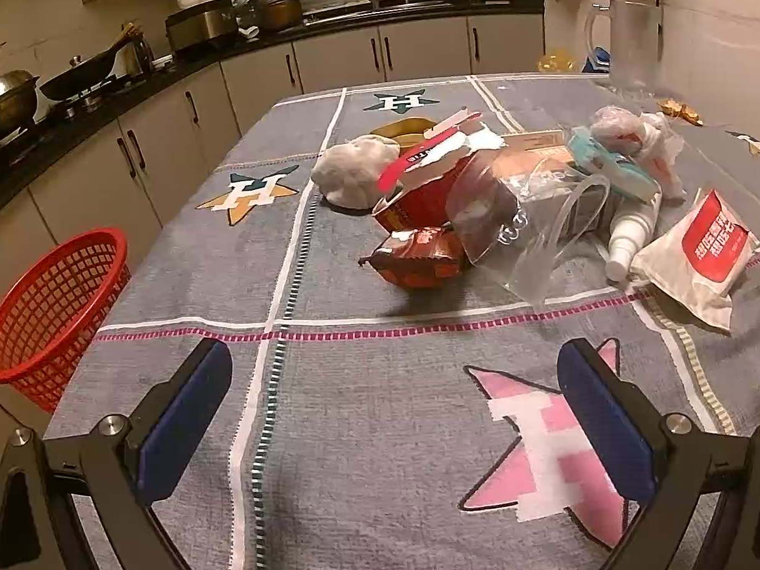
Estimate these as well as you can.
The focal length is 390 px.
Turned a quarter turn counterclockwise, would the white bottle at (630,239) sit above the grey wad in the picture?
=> yes
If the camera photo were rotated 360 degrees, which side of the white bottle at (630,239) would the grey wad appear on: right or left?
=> left
